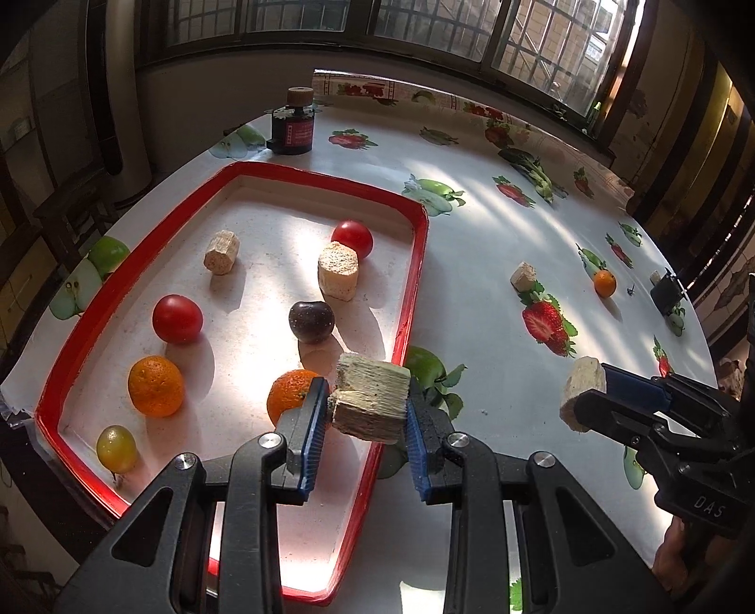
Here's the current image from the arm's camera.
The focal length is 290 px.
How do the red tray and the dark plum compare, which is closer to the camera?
The dark plum
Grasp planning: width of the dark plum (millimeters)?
28 millimeters
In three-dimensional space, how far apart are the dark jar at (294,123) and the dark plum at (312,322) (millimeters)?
285 millimeters
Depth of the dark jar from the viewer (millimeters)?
307 millimeters
